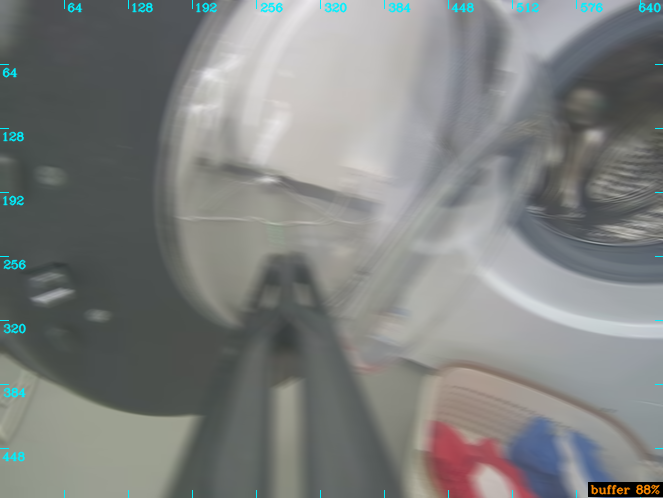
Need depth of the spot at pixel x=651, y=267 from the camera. 0.475 m
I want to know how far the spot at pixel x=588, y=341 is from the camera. 0.539 m
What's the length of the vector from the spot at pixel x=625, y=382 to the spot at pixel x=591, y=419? 0.090 m
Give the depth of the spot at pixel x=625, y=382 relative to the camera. 0.556 m
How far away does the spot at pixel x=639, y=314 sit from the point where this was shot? 0.510 m
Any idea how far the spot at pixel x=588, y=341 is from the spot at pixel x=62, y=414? 0.863 m
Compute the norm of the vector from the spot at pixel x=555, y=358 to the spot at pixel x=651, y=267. 0.195 m
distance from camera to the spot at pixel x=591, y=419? 0.527 m
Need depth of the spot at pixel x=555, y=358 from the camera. 0.576 m
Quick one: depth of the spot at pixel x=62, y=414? 0.541 m
